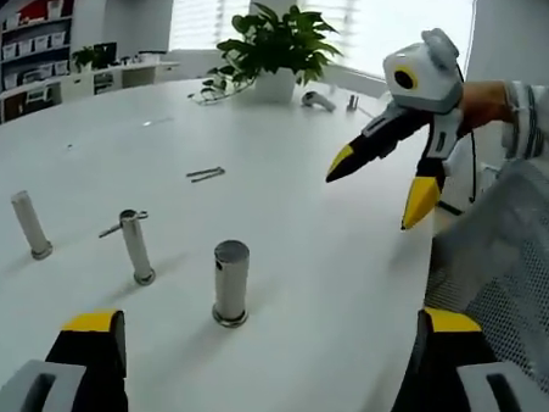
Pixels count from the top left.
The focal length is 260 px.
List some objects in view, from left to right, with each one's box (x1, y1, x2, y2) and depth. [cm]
green potted plant: [72, 46, 97, 72], 213.8 cm
green potted plant: [201, 2, 341, 101], 72.0 cm

